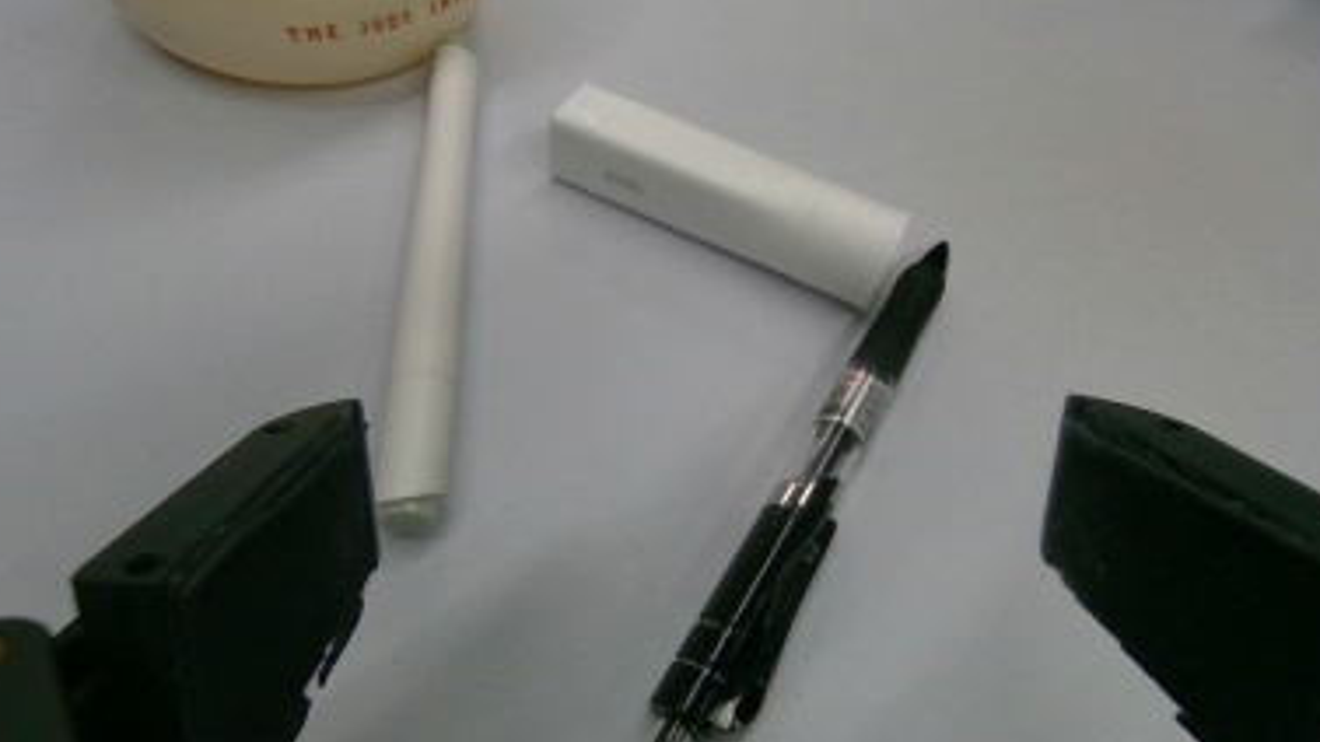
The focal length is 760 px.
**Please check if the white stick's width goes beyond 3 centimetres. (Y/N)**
N

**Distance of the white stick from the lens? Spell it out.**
seventeen centimetres

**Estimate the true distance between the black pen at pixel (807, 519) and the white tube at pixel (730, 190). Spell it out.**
eight centimetres

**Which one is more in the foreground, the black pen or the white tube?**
the black pen

